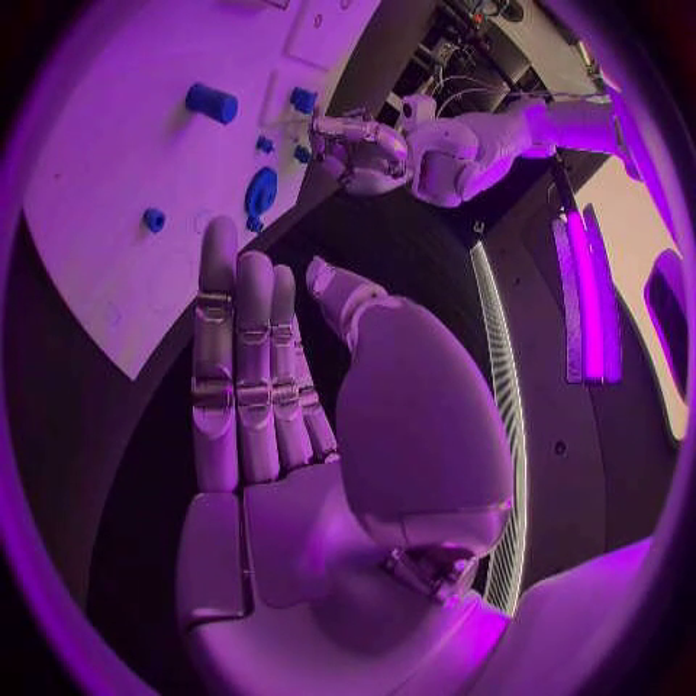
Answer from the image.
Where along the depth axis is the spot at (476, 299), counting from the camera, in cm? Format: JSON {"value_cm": 174.2}
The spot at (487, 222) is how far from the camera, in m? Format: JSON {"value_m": 2.018}
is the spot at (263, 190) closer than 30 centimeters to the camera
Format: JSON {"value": true}
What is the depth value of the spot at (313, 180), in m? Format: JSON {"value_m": 0.401}
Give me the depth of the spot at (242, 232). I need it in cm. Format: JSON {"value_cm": 25.3}
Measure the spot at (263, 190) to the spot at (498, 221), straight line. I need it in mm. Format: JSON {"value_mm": 3108}
